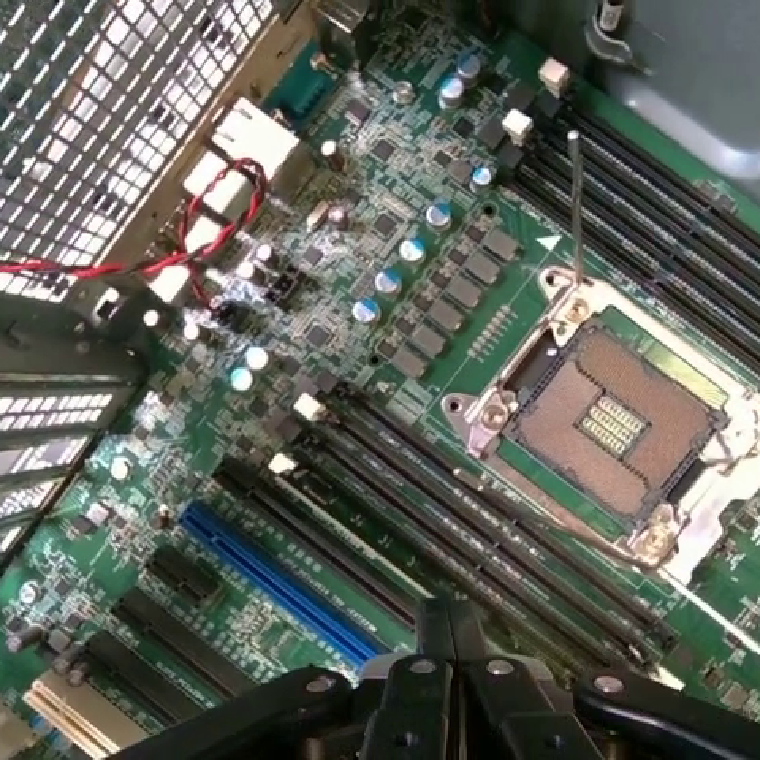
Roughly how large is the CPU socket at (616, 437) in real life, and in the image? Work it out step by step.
Real span ≈ 8.6 cm
Opposite edges: (511, 358), (721, 516)
Span in the image = √((721 - 511)² + (516 - 358)²) = 263 px
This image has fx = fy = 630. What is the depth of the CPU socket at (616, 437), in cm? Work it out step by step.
Depth = focal length · real span / span in the image = 630 · 8.6 / 263 = 20.6 cm
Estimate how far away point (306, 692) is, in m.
0.096
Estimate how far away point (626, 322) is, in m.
0.217
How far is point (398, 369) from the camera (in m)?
0.222
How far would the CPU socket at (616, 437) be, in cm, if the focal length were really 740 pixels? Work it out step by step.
Depth = focal length · real span / span in the image = 740 · 8.6 / 263 = 24.2 cm
